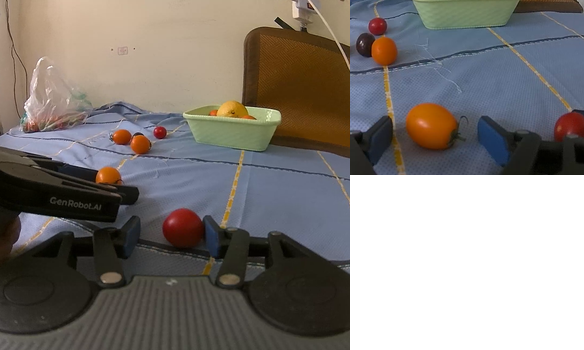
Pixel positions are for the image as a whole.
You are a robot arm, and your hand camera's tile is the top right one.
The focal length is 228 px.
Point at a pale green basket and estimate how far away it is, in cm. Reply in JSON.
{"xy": [463, 12], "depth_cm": 30.6}
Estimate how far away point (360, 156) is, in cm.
7.7
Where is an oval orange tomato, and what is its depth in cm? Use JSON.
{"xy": [432, 126], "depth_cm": 13.7}
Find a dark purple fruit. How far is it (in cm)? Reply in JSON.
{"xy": [365, 44], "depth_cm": 24.1}
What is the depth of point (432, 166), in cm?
13.6
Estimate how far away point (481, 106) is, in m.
0.186
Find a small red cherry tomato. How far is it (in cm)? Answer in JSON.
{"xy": [377, 26], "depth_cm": 29.4}
